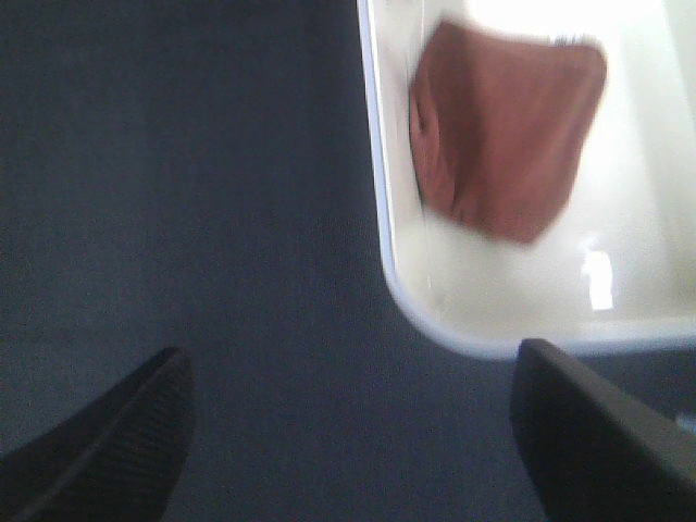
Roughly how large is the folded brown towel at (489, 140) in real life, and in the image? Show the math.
Real size ≈ 16.9 cm
Edges: (463, 225), (521, 39)
Size in the image = √((521 − 463)² + (225 − 39)²) = 195 px
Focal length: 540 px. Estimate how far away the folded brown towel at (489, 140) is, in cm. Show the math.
Depth = focal length × real size ÷ size in the image = 540 × 16.9 ÷ 195 = 46.8 cm
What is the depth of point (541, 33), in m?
0.47
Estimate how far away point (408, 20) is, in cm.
48.6
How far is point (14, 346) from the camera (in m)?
0.49
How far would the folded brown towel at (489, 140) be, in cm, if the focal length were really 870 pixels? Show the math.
Depth = focal length × real size ÷ size in the image = 870 × 16.9 ÷ 195 = 75.4 cm
